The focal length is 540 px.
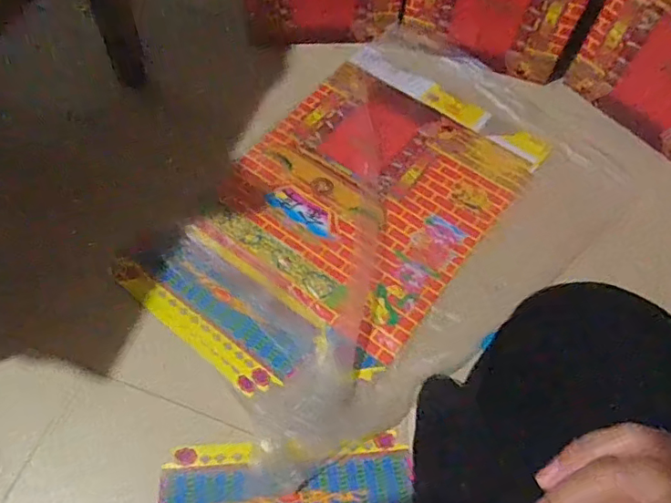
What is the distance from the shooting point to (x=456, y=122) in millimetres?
1069

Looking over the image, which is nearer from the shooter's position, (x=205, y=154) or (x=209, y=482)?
(x=209, y=482)

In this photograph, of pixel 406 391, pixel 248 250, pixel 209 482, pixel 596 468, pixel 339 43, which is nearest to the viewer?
pixel 596 468

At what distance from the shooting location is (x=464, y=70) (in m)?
1.14

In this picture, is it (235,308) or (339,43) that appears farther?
(339,43)

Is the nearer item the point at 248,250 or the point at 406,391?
the point at 406,391

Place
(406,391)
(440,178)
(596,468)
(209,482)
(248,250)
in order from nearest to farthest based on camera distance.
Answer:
(596,468), (209,482), (406,391), (248,250), (440,178)

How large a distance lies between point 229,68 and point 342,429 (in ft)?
2.41

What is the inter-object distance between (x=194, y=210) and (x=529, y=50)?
72.2cm

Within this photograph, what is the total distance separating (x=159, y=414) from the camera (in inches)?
30.37

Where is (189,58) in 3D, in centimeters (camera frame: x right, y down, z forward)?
(-28.3, -37.2, 102.6)

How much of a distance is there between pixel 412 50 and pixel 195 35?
45.5cm

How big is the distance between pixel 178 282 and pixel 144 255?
76mm

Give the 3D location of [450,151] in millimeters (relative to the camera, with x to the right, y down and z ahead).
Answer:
(219, -190, 1032)

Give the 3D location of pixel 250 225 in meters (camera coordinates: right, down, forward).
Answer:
(-0.149, -0.045, 0.929)

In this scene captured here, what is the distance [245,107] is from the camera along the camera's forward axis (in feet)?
3.65

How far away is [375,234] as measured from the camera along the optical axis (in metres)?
0.94

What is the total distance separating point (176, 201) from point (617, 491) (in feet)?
2.72

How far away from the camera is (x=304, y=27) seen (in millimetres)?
1122

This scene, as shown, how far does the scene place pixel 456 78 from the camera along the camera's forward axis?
114.8cm

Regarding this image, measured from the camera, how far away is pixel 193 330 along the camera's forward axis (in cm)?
82.7

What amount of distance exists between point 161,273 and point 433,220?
1.556ft

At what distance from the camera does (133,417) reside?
77.0 cm
